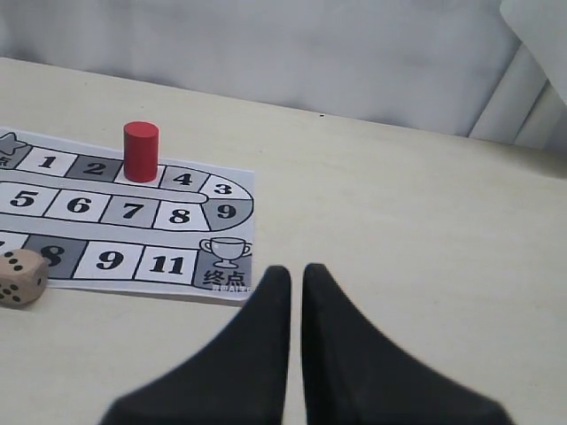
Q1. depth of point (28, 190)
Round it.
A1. 0.42 meters.

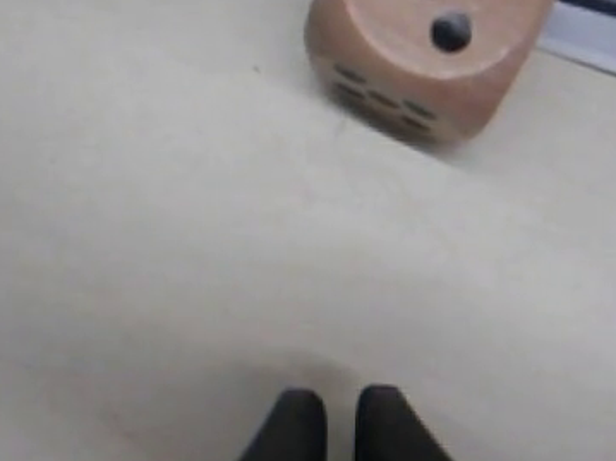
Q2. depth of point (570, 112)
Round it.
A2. 0.14 meters.

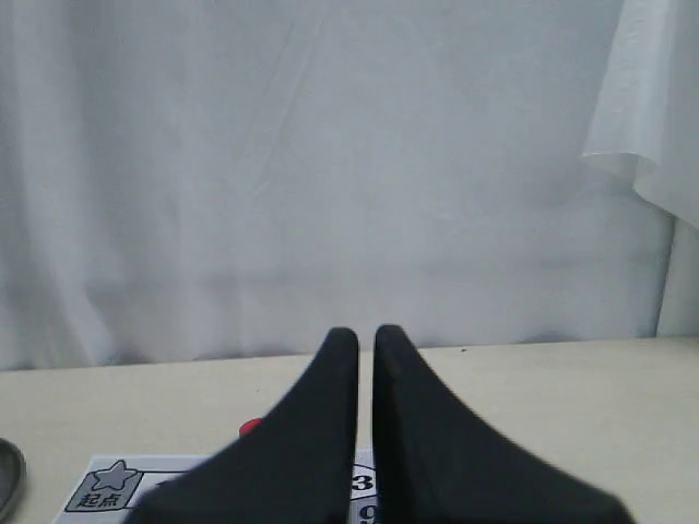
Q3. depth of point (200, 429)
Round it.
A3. 0.58 meters.

